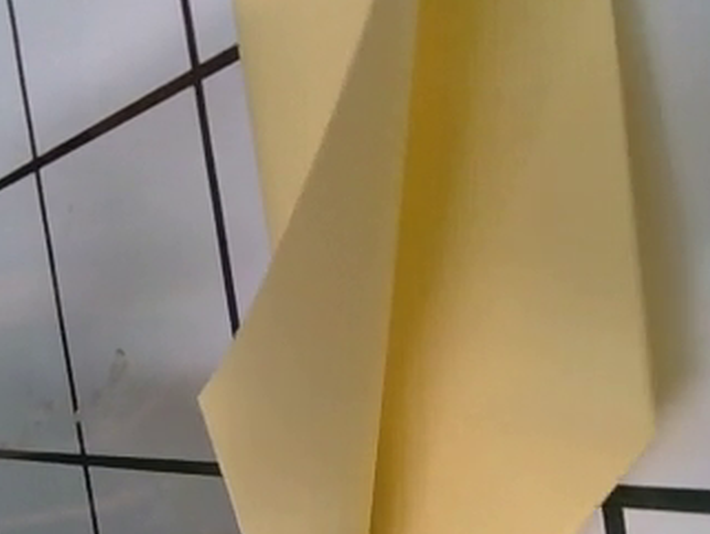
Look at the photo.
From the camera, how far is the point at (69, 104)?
271 mm

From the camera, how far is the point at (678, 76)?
130 mm

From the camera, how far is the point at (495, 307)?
156 mm

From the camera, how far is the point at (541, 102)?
146 mm

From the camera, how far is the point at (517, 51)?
149 mm

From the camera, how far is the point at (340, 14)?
180 mm

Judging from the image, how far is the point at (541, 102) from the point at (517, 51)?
10 mm

